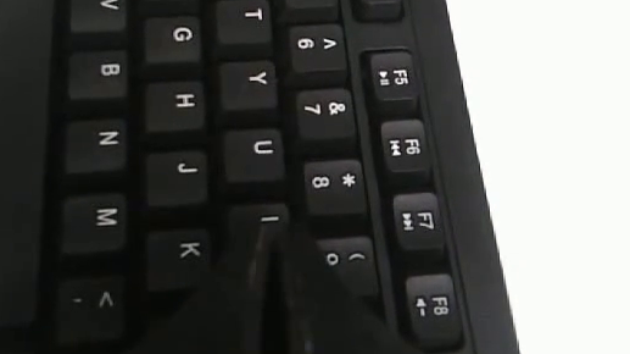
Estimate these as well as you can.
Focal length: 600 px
The side-to-side move that centers the gripper on the keyboard at 172,56 is 25mm left.
Moving straight along its axis, the tool tip reaches the level of the keyboard at 172,56 after 52mm.
The TCP, moving up or down in the tool frame to center on the keyboard at 172,56, needs to go 37mm up.
